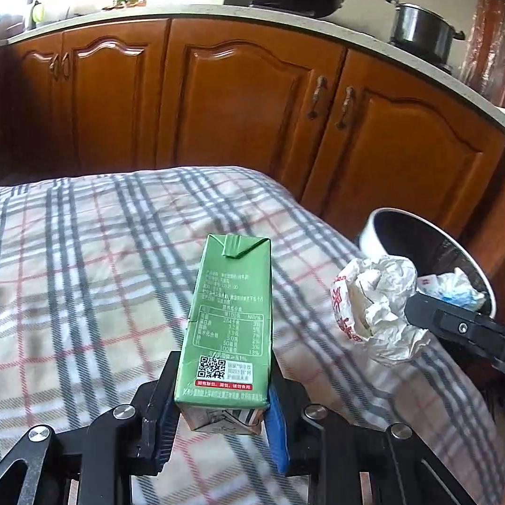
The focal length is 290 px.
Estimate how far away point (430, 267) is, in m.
0.351
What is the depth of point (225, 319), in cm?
10.9
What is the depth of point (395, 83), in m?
0.432
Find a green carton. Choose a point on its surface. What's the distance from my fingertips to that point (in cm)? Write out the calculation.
Where the fingertips would meet: pixel (218, 361), depth ≈ 13.1 cm
Green carton: pixel (226, 354), depth ≈ 10.0 cm
Forward = object depth - fingertip depth = 10.0 - 13.1 = -3.1 cm
Right of the fingertips ≈ 0.3 cm
Down from the fingertips ≈ -1.1 cm
Total distance = √(forward² + right² + down²) = √((-3.1)² + 0.3² + (-1.1)²) = 3.3 cm
